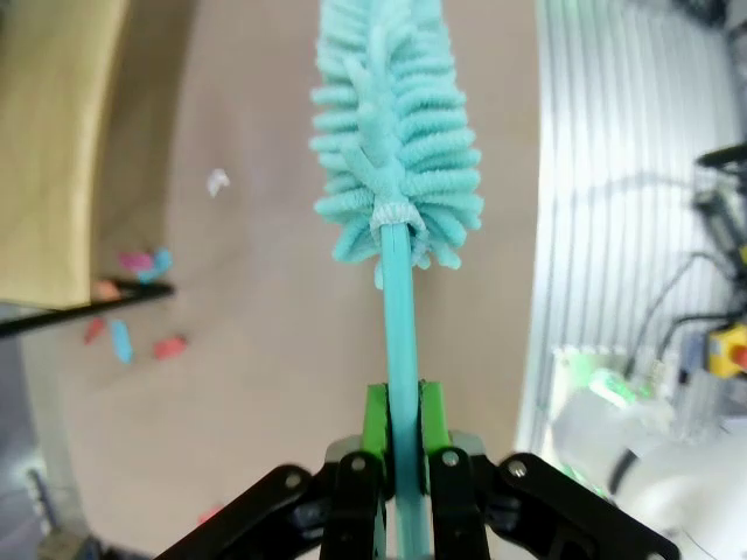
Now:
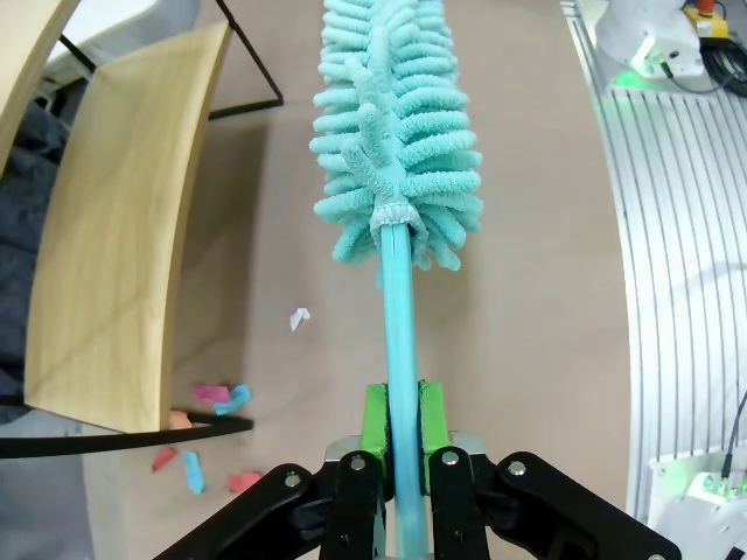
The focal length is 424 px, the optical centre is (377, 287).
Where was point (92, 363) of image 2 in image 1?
[24, 242]
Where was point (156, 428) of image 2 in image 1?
[87, 301]
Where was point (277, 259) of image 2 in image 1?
[200, 127]
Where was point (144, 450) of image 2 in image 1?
[75, 323]
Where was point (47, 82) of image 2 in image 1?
out of view
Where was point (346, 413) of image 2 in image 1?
[262, 277]
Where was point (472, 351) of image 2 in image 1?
hidden
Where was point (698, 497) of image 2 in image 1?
[600, 395]
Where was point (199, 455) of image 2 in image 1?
[126, 324]
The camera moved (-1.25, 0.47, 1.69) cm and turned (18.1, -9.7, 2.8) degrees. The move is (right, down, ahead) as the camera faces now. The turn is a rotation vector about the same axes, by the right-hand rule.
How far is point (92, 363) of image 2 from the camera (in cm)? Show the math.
Match in image 1: (24, 242)
Lens distortion: too large to triangulate
Depth by eye ≈ 29.9 cm
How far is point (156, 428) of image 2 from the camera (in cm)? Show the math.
Match in image 1: (87, 301)
Lens distortion: too large to triangulate
Depth by eye ≈ 27.6 cm
